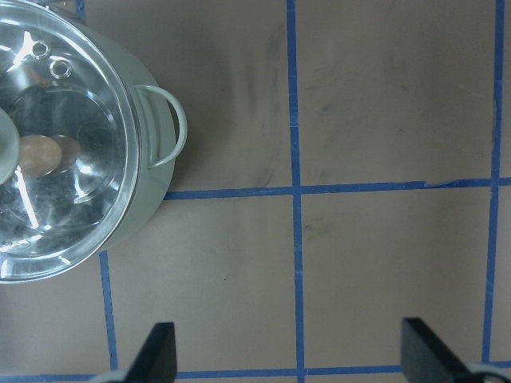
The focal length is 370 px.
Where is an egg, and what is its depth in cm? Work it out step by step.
Location: (40, 152)
Opposite edges: (40, 177), (41, 136)
Apparent size = √((41 − 40)² + (177 − 136)²) = 41 px
True size ≈ 4.2 cm
Distance from the camera = focal length × true size ÷ apparent size = 370 × 4.2 ÷ 41 = 37.9 cm
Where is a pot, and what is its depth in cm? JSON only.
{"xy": [89, 148], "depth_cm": 39.8}
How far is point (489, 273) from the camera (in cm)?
45.0
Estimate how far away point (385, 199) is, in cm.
44.1
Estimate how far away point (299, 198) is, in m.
0.44
